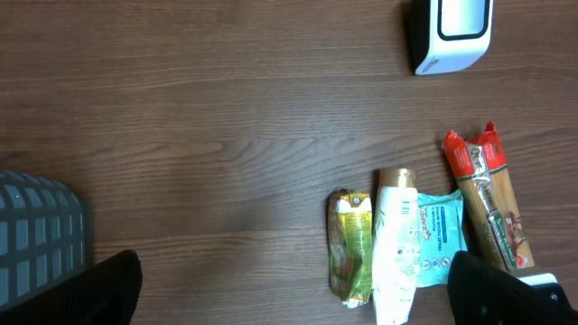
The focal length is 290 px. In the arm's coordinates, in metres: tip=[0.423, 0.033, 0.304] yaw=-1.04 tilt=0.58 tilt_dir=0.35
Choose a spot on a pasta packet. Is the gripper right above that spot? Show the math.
Pasta packet: pixel (476, 157)
Spot straight below the gripper: (263, 212)
Offset right in the picture: about 0.291 m
Offset up in the picture: about 0.079 m
Picture right, in the arm's axes = (cos(yaw), sin(yaw)) = (cos(-1.04), sin(-1.04)) = (0.506, -0.862)
Picture up, in the arm's axes = (-sin(yaw), cos(yaw)) = (0.862, 0.506)
Move = offset right * picture right + offset up * picture up = 0.291 * (0.506, -0.862) + 0.079 * (0.862, 0.506) = (0.215, -0.211) m
Goal = tip + move = (0.423, 0.033) + (0.215, -0.211) = (0.638, -0.178) m
Length of the move = sqrt(0.215^2 + (-0.211)^2) = 0.301 m
Lined up (within 0.02 m)? 0.301 >= 0.02, so no
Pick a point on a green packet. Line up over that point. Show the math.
Green packet: pixel (349, 203)
Spot straight below the gripper: (263, 212)
Offset right in the picture: about 0.104 m
Offset up in the picture: about 0.015 m
Picture right, in the arm's axes = (cos(yaw), sin(yaw)) = (cos(-1.04), sin(-1.04)) = (0.506, -0.862)
Picture up, in the arm's axes = (-sin(yaw), cos(yaw)) = (0.862, 0.506)
Move = offset right * picture right + offset up * picture up = 0.104 * (0.506, -0.862) + 0.015 * (0.862, 0.506) = (0.066, -0.082) m
Goal = tip + move = (0.423, 0.033) + (0.066, -0.082) = (0.489, -0.049) m
Length of the move = sqrt(0.066^2 + (-0.082)^2) = 0.105 m
Already lined up (within 0.02 m)? 0.105 >= 0.02, so no
